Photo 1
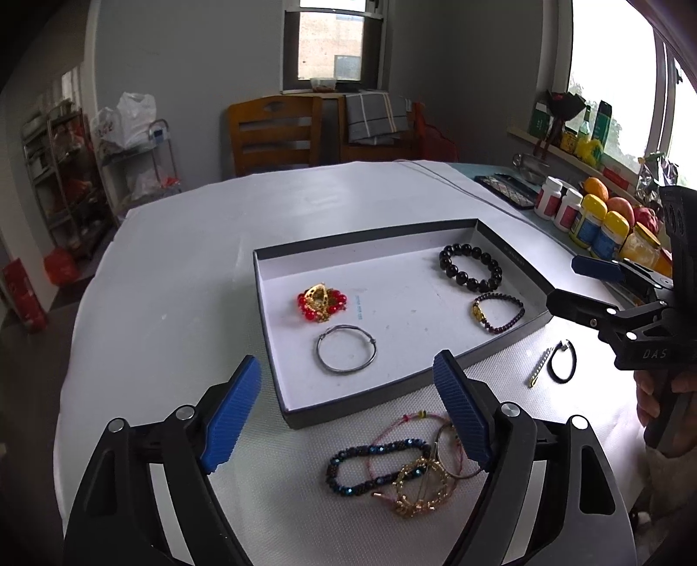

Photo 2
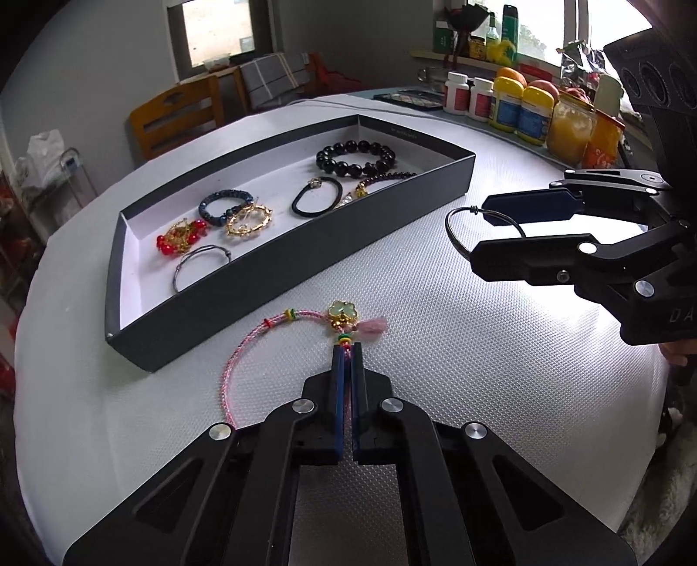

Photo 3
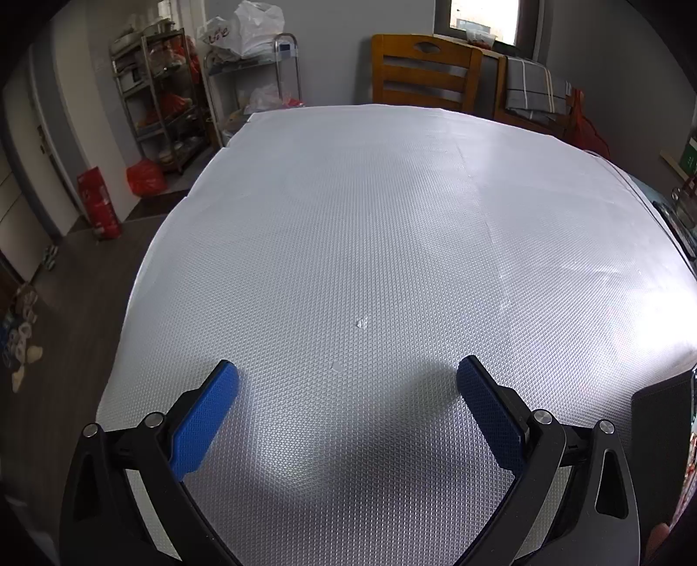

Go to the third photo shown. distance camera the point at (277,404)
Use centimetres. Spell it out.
eleven centimetres
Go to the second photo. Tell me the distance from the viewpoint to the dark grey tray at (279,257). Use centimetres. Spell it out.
fourteen centimetres
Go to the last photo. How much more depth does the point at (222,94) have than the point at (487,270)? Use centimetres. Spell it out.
sixty-eight centimetres
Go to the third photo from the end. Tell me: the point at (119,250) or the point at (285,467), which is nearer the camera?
the point at (285,467)
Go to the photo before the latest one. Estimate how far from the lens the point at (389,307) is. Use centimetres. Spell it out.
fifteen centimetres
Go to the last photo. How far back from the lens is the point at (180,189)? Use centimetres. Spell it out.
one hundred fifty-seven centimetres
